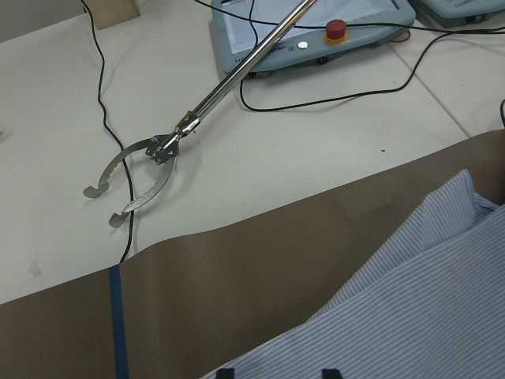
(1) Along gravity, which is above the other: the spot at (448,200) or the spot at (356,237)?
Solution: The spot at (448,200).
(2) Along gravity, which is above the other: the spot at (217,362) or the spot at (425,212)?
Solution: The spot at (425,212).
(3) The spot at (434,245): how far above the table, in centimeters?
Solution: 13.2 cm.
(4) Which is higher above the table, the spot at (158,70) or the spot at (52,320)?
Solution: The spot at (52,320).
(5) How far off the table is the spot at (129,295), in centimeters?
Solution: 10.6 cm.
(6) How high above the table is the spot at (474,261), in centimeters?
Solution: 12.4 cm.
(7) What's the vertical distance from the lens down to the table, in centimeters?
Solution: 38.1 cm.
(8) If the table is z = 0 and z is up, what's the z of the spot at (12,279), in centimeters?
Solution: 0.0 cm.
